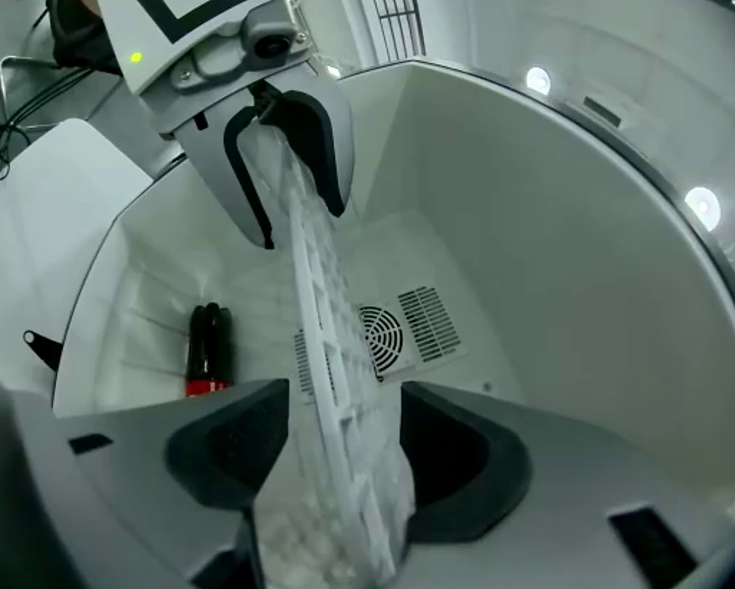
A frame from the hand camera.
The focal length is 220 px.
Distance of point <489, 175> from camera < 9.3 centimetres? no
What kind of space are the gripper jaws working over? They are working over a large, pale, open-topped bin with smooth walls.
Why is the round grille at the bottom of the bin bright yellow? The round grille isn't yellow; it is white with dark openings.
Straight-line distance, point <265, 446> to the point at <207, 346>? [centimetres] 24.4 centimetres
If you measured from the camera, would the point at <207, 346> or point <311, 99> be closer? point <311, 99>
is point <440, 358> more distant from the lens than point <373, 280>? no
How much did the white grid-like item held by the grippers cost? I can't tell its cost from the photo.
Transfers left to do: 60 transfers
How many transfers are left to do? 60 transfers
